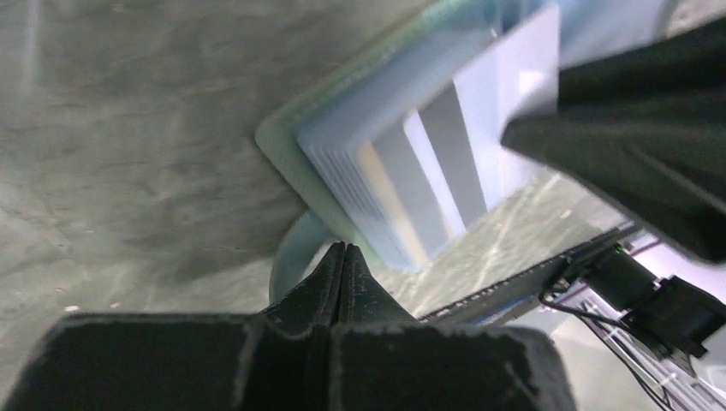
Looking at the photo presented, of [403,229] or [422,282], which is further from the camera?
[422,282]

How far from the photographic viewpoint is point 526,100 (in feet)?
0.407

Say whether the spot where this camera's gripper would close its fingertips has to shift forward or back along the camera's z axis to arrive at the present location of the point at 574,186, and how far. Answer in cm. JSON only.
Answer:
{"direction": "forward", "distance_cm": 12.4}

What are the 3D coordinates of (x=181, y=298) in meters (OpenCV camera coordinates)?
(-0.064, 0.032, 0.131)

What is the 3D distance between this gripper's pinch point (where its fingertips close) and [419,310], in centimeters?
14.4

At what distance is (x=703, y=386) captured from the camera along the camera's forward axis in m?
0.644

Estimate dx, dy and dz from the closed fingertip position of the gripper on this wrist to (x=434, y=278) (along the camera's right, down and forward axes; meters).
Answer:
(0.054, 0.030, 0.096)

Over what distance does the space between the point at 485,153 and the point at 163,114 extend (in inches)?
4.06

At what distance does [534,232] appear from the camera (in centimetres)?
29.4

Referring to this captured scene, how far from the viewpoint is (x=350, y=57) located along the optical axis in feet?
0.336

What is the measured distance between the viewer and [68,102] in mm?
75

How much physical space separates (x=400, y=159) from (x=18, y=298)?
111 mm

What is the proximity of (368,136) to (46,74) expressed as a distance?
6.9 centimetres

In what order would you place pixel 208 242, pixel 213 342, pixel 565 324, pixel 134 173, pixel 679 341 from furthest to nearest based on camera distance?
1. pixel 565 324
2. pixel 679 341
3. pixel 208 242
4. pixel 134 173
5. pixel 213 342

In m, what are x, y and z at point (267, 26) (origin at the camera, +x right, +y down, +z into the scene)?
(-0.022, -0.042, 0.085)

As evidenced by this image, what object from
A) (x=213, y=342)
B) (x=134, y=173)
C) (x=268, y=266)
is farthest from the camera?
(x=268, y=266)

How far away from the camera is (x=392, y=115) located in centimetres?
9.9

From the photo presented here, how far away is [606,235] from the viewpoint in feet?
1.470

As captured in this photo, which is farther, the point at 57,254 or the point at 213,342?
the point at 57,254

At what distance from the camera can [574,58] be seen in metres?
0.141

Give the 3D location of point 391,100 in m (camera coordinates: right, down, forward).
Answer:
(0.008, -0.029, 0.101)

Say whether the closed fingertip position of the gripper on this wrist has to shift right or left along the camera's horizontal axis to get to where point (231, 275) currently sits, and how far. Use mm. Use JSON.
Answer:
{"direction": "left", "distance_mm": 42}

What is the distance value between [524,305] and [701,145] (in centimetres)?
39.2

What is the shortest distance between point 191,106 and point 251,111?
0.015 m

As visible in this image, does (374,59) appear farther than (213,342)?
Yes

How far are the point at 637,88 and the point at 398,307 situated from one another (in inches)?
4.13

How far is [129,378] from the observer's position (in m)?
0.031
